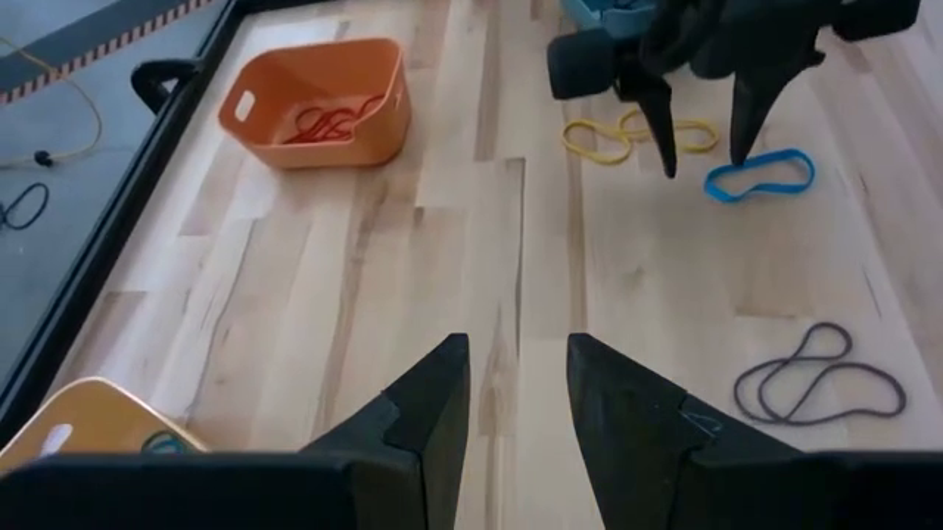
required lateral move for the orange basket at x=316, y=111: left
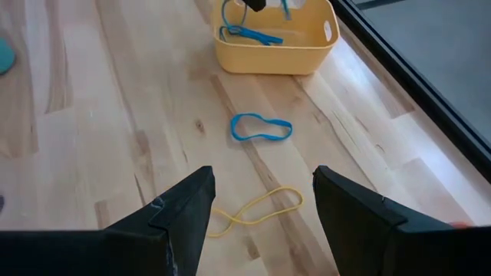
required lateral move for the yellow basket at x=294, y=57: right
